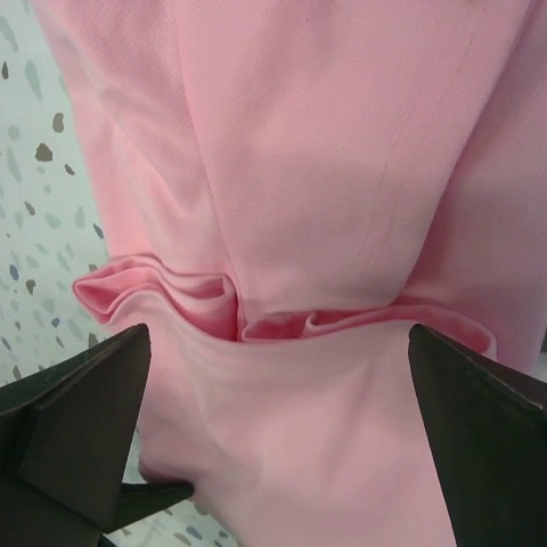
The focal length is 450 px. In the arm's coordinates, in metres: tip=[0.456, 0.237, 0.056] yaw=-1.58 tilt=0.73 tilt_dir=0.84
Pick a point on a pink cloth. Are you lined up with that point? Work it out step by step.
Pink cloth: pixel (325, 176)
Where the gripper would land if it went straight down: (323, 300)
Offset right in the image ≈ 0.000 m
Offset up in the image ≈ 0.047 m
Image right, in the arm's axes = (cos(yaw), sin(yaw)) = (cos(-1.58), sin(-1.58)) = (-0.009, -1.000)
Image up, in the arm's axes = (-sin(yaw), cos(yaw)) = (1.000, -0.009)
Move = offset right × image right + offset up × image up = 0.000 × (-0.009, -1.000) + 0.047 × (1.000, -0.009) = (0.047, 0.000) m
New position = tip + move = (0.456, 0.237) + (0.047, 0.000) = (0.503, 0.237) m
Length of the move = √(0.047² + 0.000²) = 0.047 m
Lined up (within 0.02 m)? 0.047 ≥ 0.02, so no
